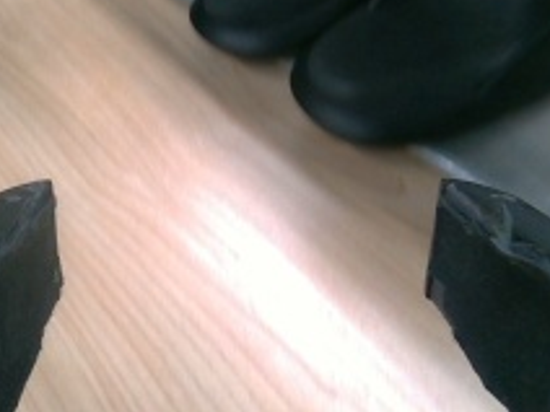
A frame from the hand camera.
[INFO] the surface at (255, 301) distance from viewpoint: 26.0cm
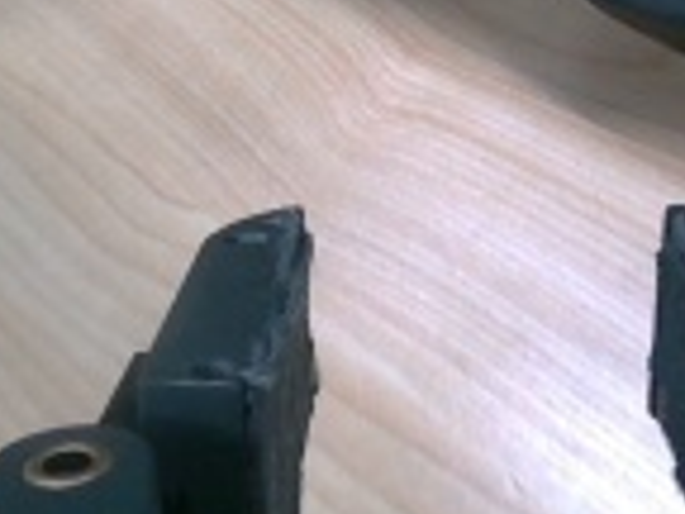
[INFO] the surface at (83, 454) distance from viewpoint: 7.4cm
